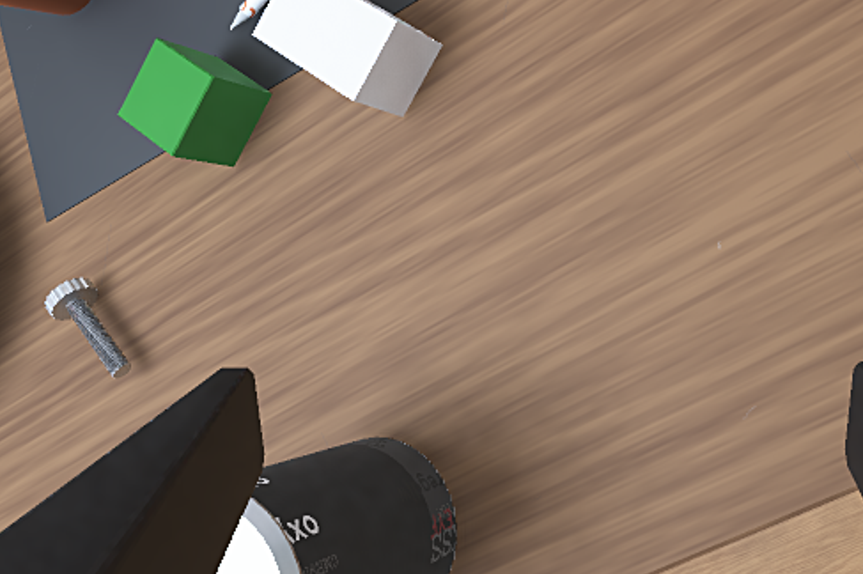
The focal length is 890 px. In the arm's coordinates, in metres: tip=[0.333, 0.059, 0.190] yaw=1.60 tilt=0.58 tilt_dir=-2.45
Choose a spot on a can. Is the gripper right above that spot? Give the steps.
Can: pixel (344, 527)
Going straight down, the gripper lands at: (785, 328)
Offset right in the picture ≈ -0.142 m
Offset up in the picture ≈ -0.065 m
Picture right, in the arm's axes = (cos(yaw), sin(yaw)) = (cos(1.60), sin(1.60)) = (-0.029, 1.000)
Picture up, in the arm's axes = (-sin(yaw), cos(yaw)) = (-1.000, -0.029)
Move = offset right · picture right + offset up · picture up = -0.142 · (-0.029, 1.000) + (-0.065) · (-1.000, -0.029) = (0.069, -0.140) m
Goal = tip + move = (0.333, 0.059) + (0.069, -0.140) = (0.402, -0.081) m
Length of the move = √(0.069² + (-0.140)²) = 0.156 m
Lined up (within 0.02 m)? 0.156 ≥ 0.02, so no
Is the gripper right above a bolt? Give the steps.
Bolt: pixel (80, 309)
Going straight down, the gripper lands at: (785, 328)
Offset right in the picture ≈ -0.345 m
Offset up in the picture ≈ 0.008 m
Picture right, in the arm's axes = (cos(yaw), sin(yaw)) = (cos(1.60), sin(1.60)) = (-0.029, 1.000)
Picture up, in the arm's axes = (-sin(yaw), cos(yaw)) = (-1.000, -0.029)
Move = offset right · picture right + offset up · picture up = -0.345 · (-0.029, 1.000) + 0.008 · (-1.000, -0.029) = (0.002, -0.345) m
Goal = tip + move = (0.333, 0.059) + (0.002, -0.345) = (0.335, -0.286) m
Length of the move = √(0.002² + (-0.345)²) = 0.345 m
Lined up (within 0.02 m)? 0.345 ≥ 0.02, so no
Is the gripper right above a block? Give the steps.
Block: pixel (346, 39)
Going straight down, the gripper lands at: (785, 328)
Offset right in the picture ≈ -0.171 m
Offset up in the picture ≈ 0.121 m
Picture right, in the arm's axes = (cos(yaw), sin(yaw)) = (cos(1.60), sin(1.60)) = (-0.029, 1.000)
Picture up, in the arm's axes = (-sin(yaw), cos(yaw)) = (-1.000, -0.029)
Move = offset right · picture right + offset up · picture up = -0.171 · (-0.029, 1.000) + 0.121 · (-1.000, -0.029) = (-0.116, -0.175) m
Goal = tip + move = (0.333, 0.059) + (-0.116, -0.175) = (0.217, -0.116) m
Length of the move = √((-0.116)² + (-0.175)²) = 0.210 m
Lined up (within 0.02 m)? 0.210 ≥ 0.02, so no
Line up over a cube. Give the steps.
Cube: pixel (194, 105)
Going straight down, the gripper lands at: (785, 328)
Offset right in the picture ≈ -0.250 m
Offset up in the picture ≈ 0.099 m
Picture right, in the arm's axes = (cos(yaw), sin(yaw)) = (cos(1.60), sin(1.60)) = (-0.029, 1.000)
Picture up, in the arm's axes = (-sin(yaw), cos(yaw)) = (-1.000, -0.029)
Move = offset right · picture right + offset up · picture up = -0.250 · (-0.029, 1.000) + 0.099 · (-1.000, -0.029) = (-0.092, -0.253) m
Goal = tip + move = (0.333, 0.059) + (-0.092, -0.253) = (0.241, -0.194) m
Length of the move = √((-0.092)² + (-0.253)²) = 0.269 m
Lined up to begin with (within 0.02 m)? 0.269 ≥ 0.02, so no
